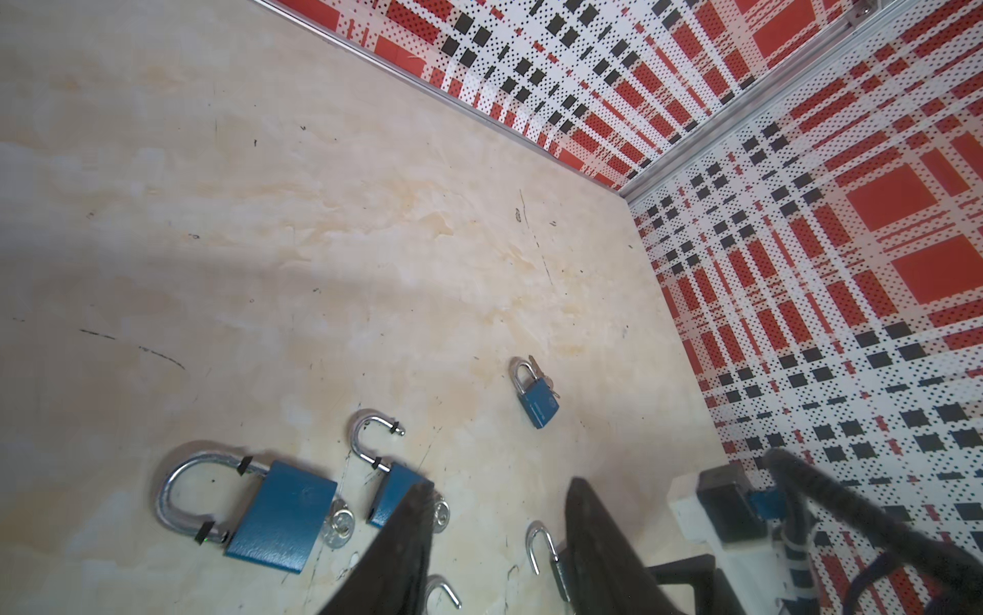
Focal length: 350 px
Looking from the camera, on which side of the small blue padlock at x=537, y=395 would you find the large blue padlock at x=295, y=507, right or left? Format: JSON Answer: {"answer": "left"}
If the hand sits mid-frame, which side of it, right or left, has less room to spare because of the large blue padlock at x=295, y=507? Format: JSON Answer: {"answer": "left"}
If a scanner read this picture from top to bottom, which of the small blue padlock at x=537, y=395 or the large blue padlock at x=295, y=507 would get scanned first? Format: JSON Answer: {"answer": "the small blue padlock"}
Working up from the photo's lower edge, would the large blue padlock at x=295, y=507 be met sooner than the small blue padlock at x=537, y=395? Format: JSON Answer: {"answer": "yes"}
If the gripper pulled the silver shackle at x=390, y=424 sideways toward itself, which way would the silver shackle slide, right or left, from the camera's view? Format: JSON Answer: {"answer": "right"}
